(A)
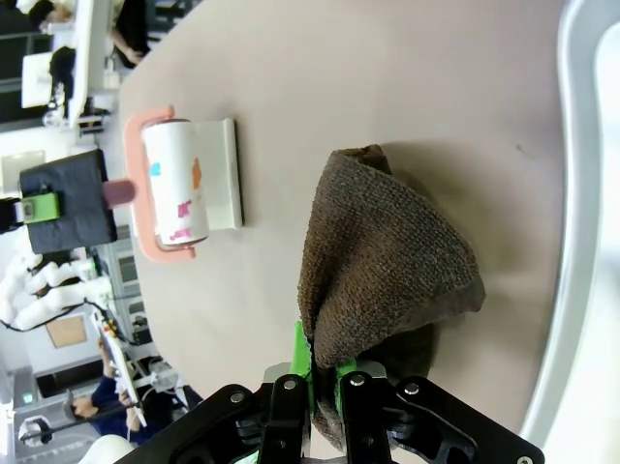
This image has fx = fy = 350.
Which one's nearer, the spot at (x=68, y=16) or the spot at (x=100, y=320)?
spot at (x=68, y=16)
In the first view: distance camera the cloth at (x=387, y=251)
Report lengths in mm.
110
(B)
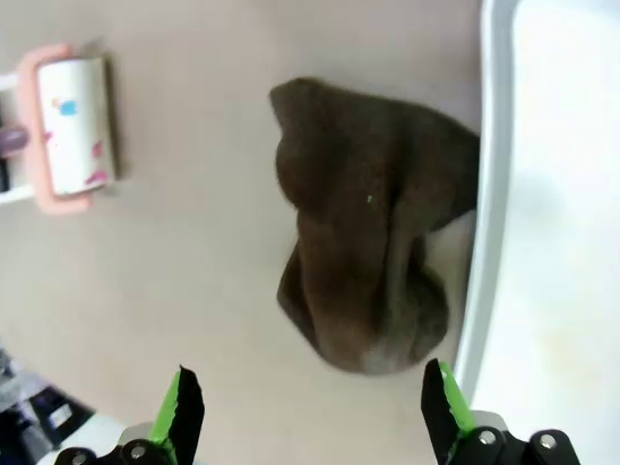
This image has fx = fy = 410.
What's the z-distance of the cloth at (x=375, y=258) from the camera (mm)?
217
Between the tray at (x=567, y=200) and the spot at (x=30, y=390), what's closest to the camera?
tray at (x=567, y=200)
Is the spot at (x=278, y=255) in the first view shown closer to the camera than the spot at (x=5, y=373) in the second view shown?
yep
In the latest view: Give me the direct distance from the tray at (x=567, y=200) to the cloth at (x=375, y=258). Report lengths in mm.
113
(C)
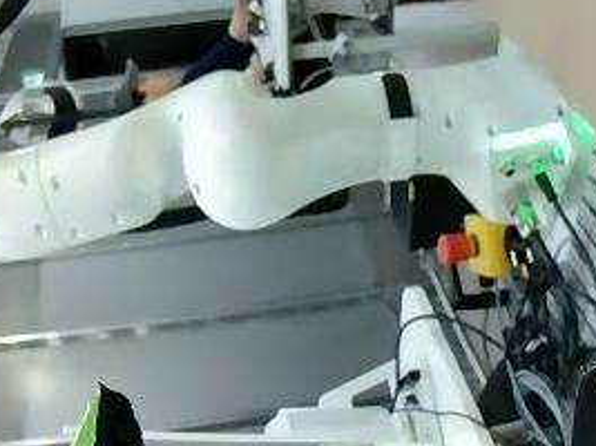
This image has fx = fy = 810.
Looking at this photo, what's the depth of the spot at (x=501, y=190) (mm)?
838
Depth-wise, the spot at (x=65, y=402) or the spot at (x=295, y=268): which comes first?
spot at (x=65, y=402)
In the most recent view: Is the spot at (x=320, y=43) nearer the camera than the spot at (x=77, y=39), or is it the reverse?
spot at (x=320, y=43)
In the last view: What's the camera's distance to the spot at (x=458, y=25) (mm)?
2318
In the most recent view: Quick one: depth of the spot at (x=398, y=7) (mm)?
2403
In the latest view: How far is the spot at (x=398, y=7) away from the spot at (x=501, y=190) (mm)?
1685
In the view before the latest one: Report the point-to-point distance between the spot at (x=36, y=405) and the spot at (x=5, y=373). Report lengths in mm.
253
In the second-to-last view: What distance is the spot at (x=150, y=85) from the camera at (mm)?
285
